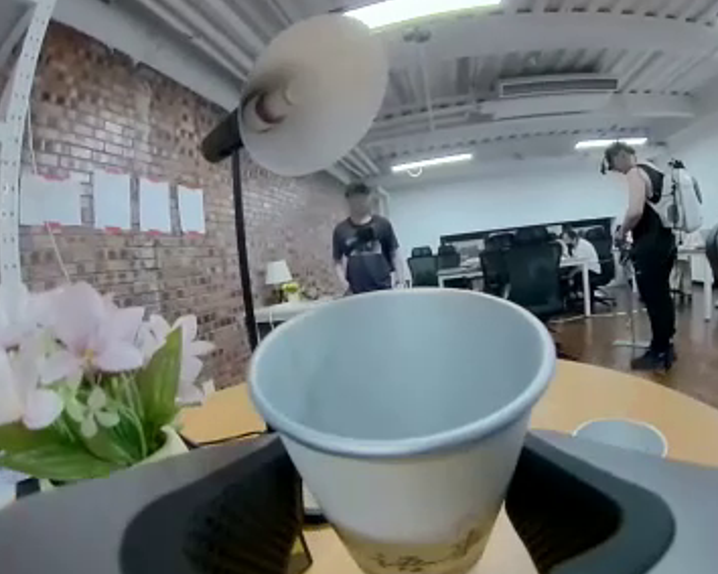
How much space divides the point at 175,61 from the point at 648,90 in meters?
5.266

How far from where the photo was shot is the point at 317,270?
351.7cm

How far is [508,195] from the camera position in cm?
439.2

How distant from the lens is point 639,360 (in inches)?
65.34

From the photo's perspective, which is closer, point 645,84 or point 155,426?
point 155,426

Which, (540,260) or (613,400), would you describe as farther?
(540,260)

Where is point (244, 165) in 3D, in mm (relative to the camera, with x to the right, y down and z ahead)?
(-946, -981, 2353)

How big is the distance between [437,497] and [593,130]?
578.1 cm

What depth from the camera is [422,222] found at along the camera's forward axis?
487.5 centimetres

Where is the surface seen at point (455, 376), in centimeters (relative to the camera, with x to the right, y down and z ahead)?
(3.6, 3.4, 10.9)

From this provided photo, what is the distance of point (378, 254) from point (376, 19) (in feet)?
4.897

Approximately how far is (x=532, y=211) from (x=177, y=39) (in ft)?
16.089

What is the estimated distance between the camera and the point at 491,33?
6.128ft

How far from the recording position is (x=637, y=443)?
0.168 metres

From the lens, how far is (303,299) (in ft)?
8.652

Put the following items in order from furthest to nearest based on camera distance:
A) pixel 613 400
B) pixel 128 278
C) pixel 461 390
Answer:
1. pixel 128 278
2. pixel 613 400
3. pixel 461 390

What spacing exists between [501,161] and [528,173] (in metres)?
0.471

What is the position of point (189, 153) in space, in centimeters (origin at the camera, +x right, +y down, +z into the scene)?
(-111.6, -85.7, 179.9)

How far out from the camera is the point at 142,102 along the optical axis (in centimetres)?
142.5

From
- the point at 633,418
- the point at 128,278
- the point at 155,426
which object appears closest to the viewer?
the point at 155,426

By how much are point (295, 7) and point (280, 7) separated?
0.103 m

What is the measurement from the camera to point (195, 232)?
1841mm

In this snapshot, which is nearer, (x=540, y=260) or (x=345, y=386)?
(x=345, y=386)
